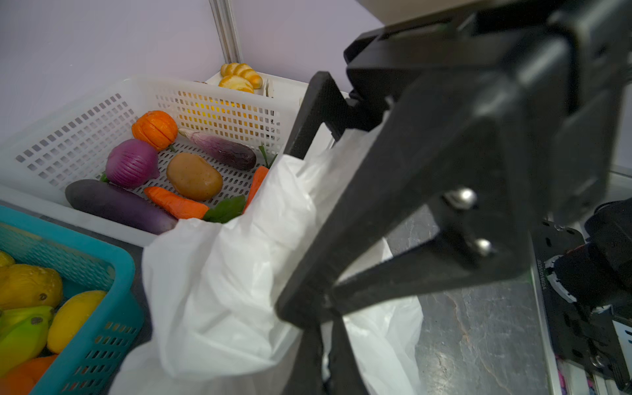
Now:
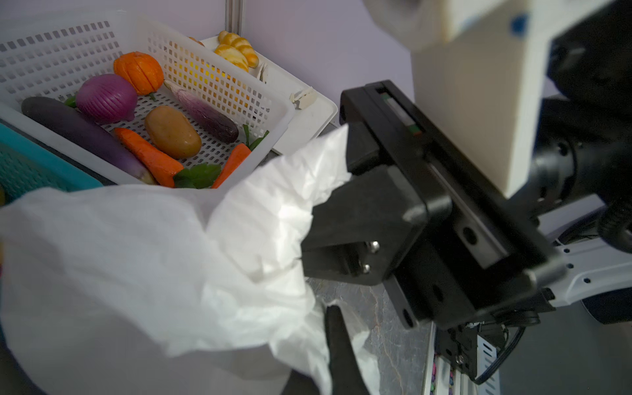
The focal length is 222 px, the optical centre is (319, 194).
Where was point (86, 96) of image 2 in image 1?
[112, 167]
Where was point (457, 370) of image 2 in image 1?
[597, 376]
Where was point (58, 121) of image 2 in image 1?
[93, 198]
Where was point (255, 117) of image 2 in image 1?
[268, 134]
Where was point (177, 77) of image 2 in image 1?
[189, 122]
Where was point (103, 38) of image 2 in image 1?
[118, 110]
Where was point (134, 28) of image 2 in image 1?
[142, 91]
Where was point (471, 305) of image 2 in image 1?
moved
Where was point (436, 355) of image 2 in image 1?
[560, 360]
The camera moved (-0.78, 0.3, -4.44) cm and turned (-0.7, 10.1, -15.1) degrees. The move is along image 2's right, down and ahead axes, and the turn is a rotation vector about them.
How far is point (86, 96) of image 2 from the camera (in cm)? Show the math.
In image 1: (112, 167)
Lens distortion: small, but non-square pixels can throw off triangulation
Depth by eye: about 31.3 cm
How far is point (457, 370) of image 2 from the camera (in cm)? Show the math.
In image 1: (597, 376)
Lens distortion: small, but non-square pixels can throw off triangulation
Depth by eye: about 34.7 cm
